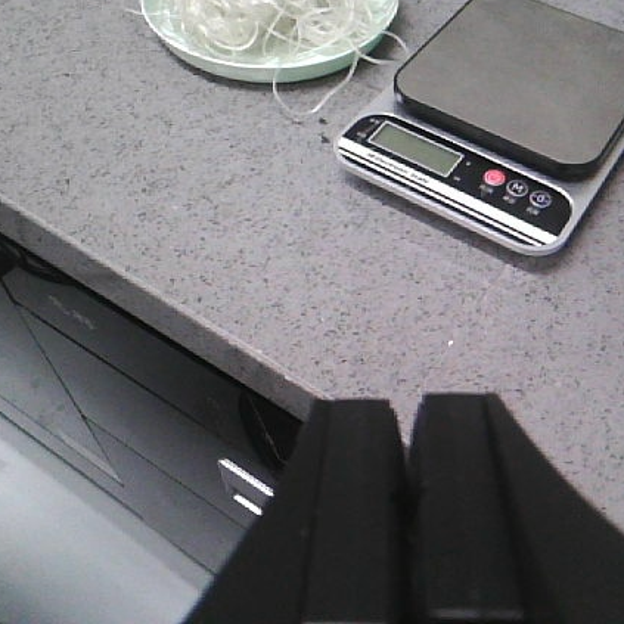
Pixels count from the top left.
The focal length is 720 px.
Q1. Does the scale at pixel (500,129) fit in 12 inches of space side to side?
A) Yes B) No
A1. A

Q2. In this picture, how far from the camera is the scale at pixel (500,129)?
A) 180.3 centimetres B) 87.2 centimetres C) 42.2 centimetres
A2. C

